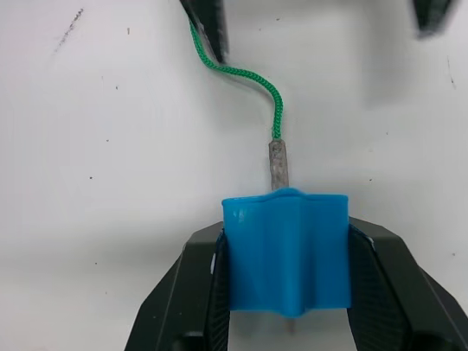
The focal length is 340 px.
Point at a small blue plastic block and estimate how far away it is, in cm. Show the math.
Location: (286, 233)
Edge pixels: (284, 189), (291, 316)
Size in pixels = √((291 - 284)² + (316 - 189)²) = 127 px
Real size ≈ 3.0 cm
Depth = focal length · real size / size in pixels = 340 · 3.0 / 127 = 8.0 cm
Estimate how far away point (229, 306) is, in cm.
8.3
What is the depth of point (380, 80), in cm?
10.8
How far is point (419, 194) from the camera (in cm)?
10.4
